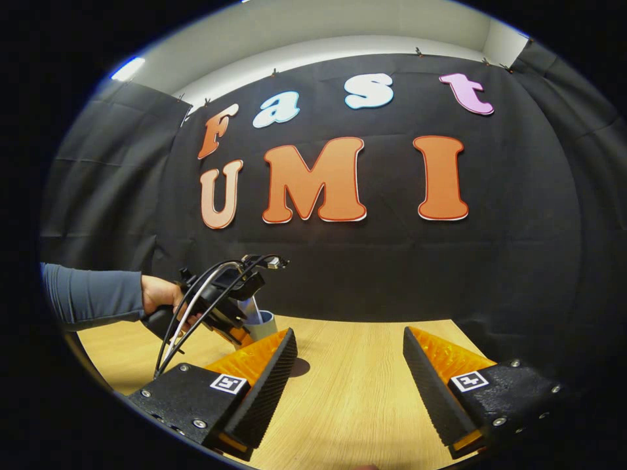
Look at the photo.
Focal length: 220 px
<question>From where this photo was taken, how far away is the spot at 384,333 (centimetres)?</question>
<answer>52.6 centimetres</answer>
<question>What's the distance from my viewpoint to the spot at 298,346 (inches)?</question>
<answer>19.1 inches</answer>
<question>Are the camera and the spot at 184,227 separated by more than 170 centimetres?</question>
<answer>Nope</answer>
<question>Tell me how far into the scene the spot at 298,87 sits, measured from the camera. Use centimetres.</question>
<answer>69.4 centimetres</answer>
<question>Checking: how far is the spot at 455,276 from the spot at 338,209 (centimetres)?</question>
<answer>43.2 centimetres</answer>
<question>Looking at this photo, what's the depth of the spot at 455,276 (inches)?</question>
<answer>20.2 inches</answer>
